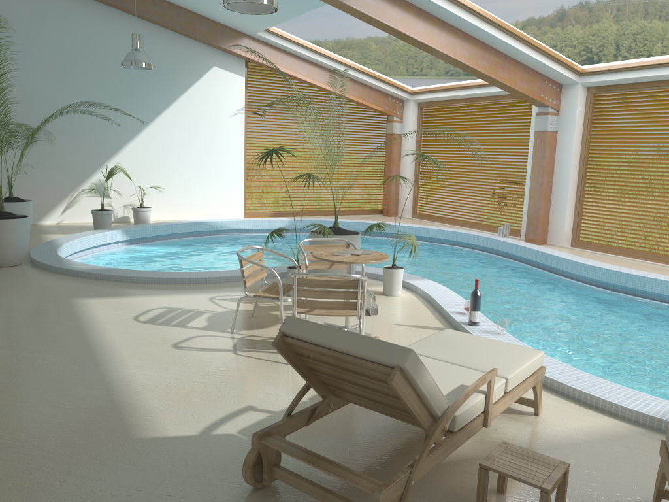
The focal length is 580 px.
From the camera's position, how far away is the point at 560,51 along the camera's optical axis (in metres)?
17.8

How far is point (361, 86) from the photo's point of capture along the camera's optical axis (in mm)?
14491

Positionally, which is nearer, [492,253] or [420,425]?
[420,425]

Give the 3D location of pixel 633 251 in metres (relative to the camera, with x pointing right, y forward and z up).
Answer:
(5.23, 10.14, -0.01)

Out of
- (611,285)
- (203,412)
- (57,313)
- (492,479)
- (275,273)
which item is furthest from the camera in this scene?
(611,285)

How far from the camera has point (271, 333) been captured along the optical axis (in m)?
5.26

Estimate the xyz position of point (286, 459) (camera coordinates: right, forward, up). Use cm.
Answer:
(-26, 311, -112)

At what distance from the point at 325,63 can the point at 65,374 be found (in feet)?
35.9

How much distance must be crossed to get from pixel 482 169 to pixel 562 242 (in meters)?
3.09

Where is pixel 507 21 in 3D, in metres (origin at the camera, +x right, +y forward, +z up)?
(5.57, 18.62, 7.36)

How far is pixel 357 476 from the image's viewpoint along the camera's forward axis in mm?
2409

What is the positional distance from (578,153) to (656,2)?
332 inches

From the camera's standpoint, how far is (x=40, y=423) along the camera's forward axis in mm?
3401

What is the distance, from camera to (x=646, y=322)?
23.0 ft

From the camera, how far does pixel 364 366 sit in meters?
2.42

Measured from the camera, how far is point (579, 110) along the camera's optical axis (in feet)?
35.2

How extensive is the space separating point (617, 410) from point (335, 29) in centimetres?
1864

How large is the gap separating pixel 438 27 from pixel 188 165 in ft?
20.9

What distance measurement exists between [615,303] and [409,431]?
5.60m

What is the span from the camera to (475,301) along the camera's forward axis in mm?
5388

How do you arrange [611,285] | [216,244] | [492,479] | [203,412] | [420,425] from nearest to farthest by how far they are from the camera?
[420,425] < [492,479] < [203,412] < [611,285] < [216,244]

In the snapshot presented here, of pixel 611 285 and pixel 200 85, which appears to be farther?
pixel 200 85

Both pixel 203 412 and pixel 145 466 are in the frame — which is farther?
pixel 203 412
